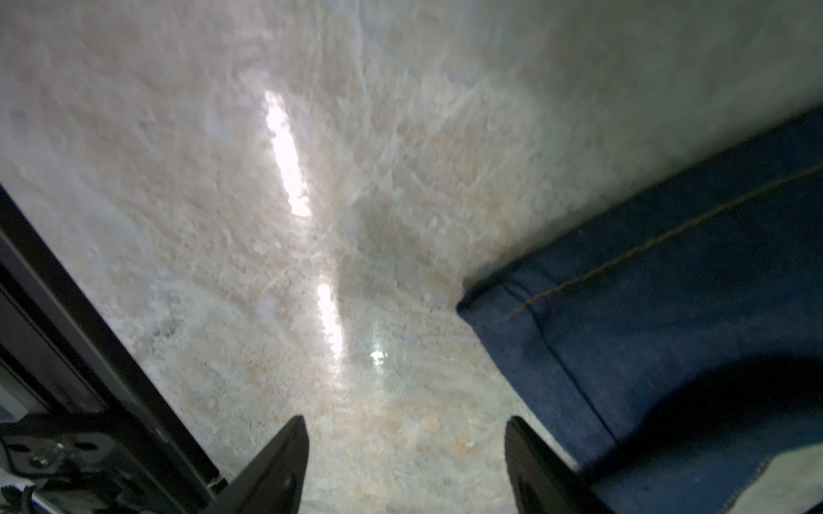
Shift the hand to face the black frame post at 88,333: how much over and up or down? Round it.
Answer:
0.13 m to the left, 0.01 m up
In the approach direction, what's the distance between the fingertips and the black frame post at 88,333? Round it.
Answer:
about 0.03 m
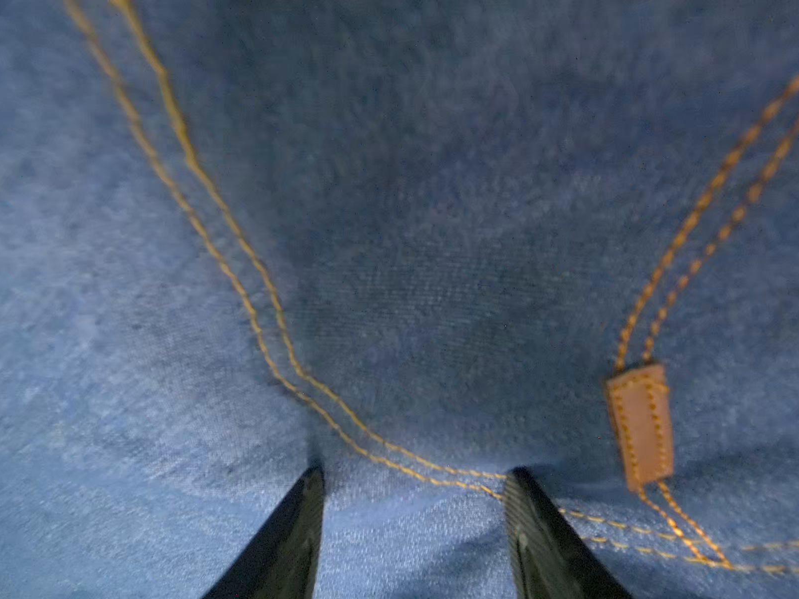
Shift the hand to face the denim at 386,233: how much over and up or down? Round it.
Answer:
0.00 m to the left, 0.07 m up
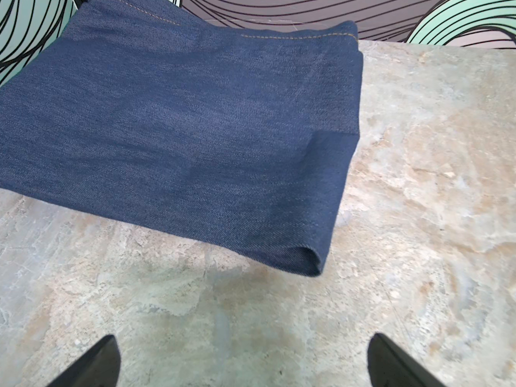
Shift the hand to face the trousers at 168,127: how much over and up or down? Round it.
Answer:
0.07 m to the left, 0.04 m up
